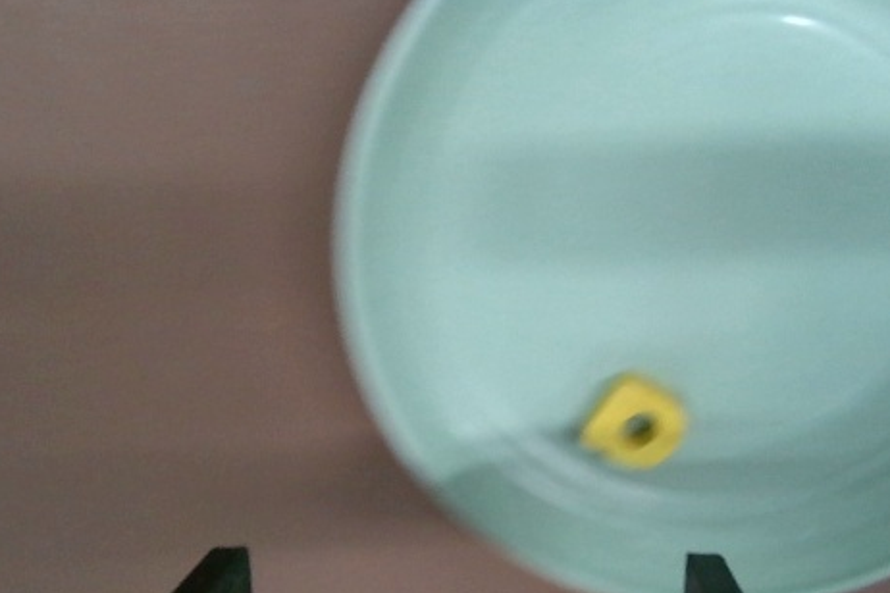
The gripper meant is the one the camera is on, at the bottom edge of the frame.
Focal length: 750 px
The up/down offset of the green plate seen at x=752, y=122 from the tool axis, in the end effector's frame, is 10.1 cm up.
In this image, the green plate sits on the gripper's right.
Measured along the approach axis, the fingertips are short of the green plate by 3.2 cm.
